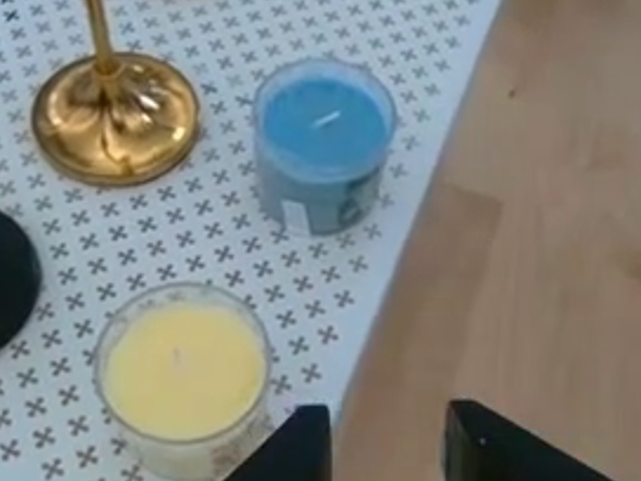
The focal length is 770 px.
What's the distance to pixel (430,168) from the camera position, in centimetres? 31.7
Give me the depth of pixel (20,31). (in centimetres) 33.6
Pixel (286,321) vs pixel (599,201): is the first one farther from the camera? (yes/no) no
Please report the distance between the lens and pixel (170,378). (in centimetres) 21.2
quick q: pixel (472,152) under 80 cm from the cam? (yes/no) yes
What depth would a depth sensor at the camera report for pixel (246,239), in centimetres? 29.1
